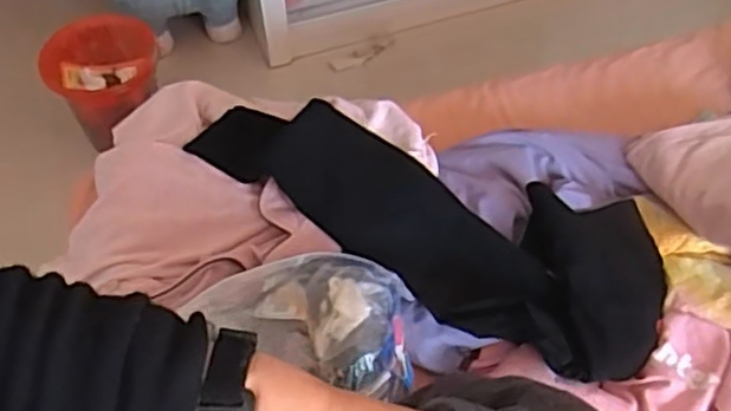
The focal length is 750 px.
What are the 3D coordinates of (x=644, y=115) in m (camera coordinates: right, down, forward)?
(0.455, -0.148, 1.226)

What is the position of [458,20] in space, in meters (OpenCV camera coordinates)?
(0.277, -0.552, 2.237)

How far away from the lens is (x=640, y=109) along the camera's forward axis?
1.24 metres

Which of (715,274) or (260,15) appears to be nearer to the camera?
(715,274)

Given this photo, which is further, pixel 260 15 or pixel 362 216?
pixel 260 15

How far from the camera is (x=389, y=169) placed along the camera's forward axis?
36.04 inches

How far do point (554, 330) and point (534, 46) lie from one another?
163.4 centimetres

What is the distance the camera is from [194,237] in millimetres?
962

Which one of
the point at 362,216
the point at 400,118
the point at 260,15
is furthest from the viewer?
the point at 260,15

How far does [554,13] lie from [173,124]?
5.171ft

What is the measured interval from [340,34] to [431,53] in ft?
1.01

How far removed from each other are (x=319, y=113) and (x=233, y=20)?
1223mm

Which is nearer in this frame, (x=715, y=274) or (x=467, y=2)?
(x=715, y=274)

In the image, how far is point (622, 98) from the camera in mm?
1251

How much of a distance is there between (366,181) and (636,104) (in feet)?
1.87

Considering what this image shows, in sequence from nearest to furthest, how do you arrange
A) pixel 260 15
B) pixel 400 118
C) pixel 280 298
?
pixel 280 298 < pixel 400 118 < pixel 260 15

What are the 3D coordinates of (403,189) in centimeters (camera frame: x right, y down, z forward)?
(4.7, -1.9, 91.0)

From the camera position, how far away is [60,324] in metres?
0.36

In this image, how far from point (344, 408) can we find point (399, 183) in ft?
1.77

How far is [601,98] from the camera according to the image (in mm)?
1251

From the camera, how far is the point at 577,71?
1286mm

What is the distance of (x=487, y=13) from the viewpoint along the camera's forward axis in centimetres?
225.1

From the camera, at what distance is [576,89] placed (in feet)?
4.12
